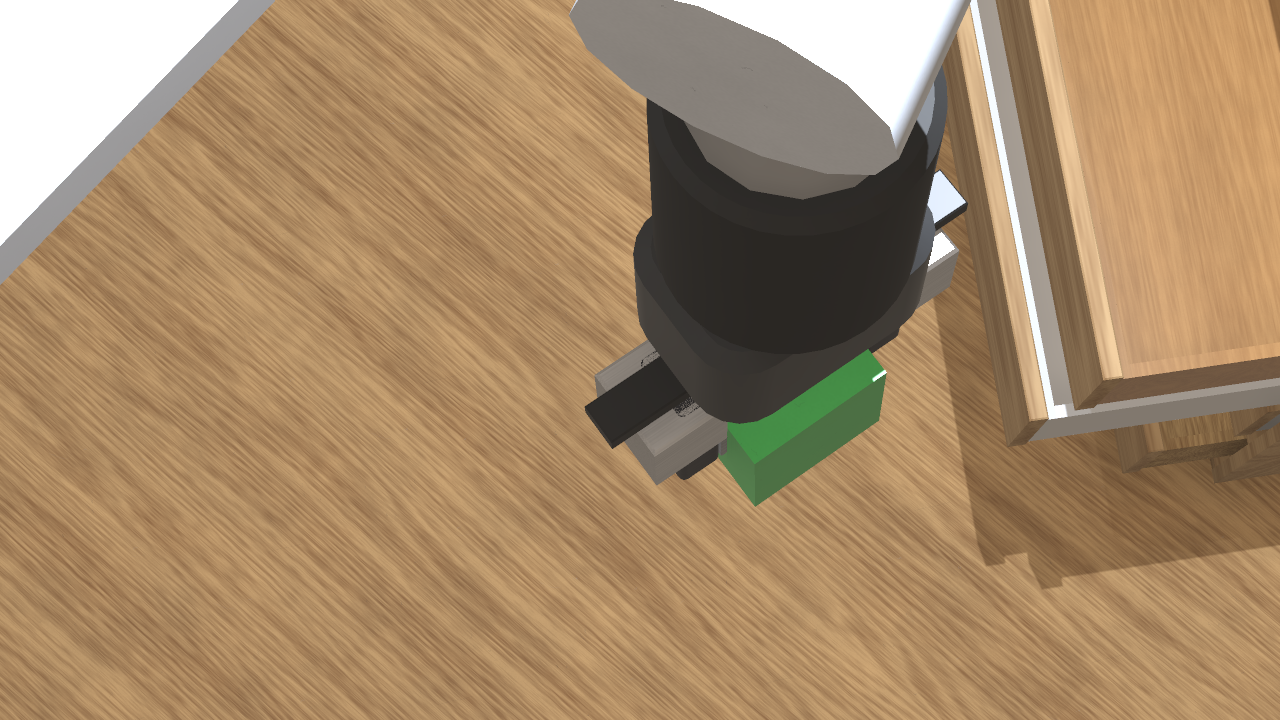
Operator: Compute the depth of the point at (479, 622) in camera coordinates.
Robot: Approx. 5.6 feet.
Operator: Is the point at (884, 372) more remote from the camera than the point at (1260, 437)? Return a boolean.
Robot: False
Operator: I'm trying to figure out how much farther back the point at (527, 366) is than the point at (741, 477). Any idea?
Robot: Approx. 3.6 feet.
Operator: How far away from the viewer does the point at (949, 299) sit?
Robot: Approx. 5.8 feet.
